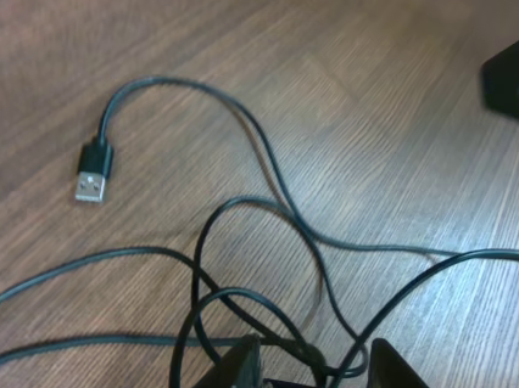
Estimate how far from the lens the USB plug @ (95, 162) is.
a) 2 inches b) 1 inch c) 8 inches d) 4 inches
c) 8 inches
